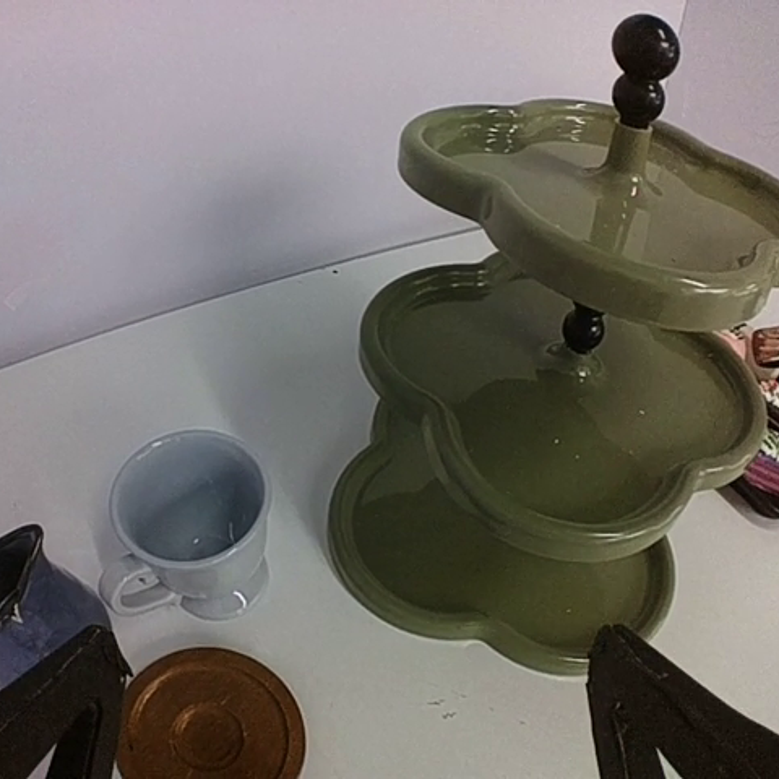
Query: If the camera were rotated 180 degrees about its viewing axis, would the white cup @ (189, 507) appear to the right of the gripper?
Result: yes
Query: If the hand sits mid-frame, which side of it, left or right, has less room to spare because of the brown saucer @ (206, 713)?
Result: left
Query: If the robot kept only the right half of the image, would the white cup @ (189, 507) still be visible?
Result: no
